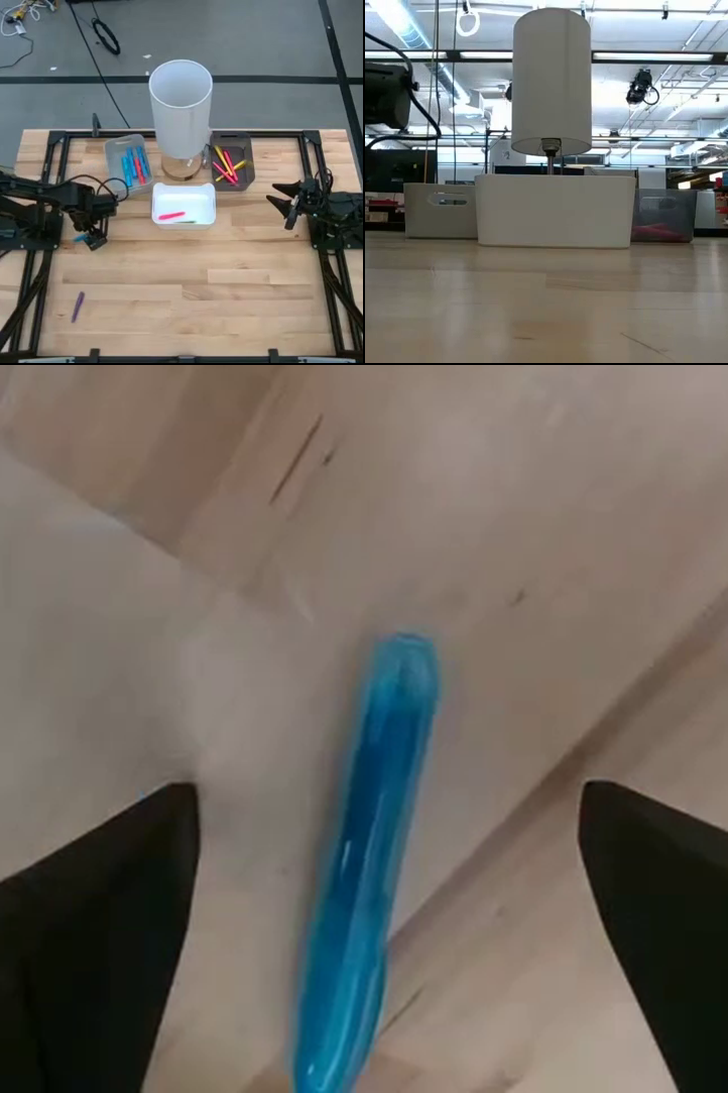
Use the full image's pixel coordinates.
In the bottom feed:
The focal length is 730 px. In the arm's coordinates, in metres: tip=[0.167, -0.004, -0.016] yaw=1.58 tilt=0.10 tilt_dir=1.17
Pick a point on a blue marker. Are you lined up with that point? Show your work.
Blue marker: pixel (361, 855)
Where the gripper would land: (397, 821)
Error right in the image ≈ -0.005 m
Error up in the image ≈ -0.005 m
Image right, in the arm's axes = (cos(yaw), sin(yaw)) = (cos(1.58), sin(1.58)) = (-0.009, 1.000)
Image up, in the arm's axes = (-sin(yaw), cos(yaw)) = (-1.000, -0.009)
Move = error right * image right + error up * image up = -0.005 * (-0.009, 1.000) + (-0.005) * (-1.000, -0.009) = (0.005, -0.005) m
Target = tip + move = (0.167, -0.004) + (0.005, -0.005) = (0.172, -0.009) m
Length of the move = sqrt(0.005^2 + (-0.005)^2) = 0.007 m
Lined up (within 0.02 m)? 0.007 < 0.02, so yes
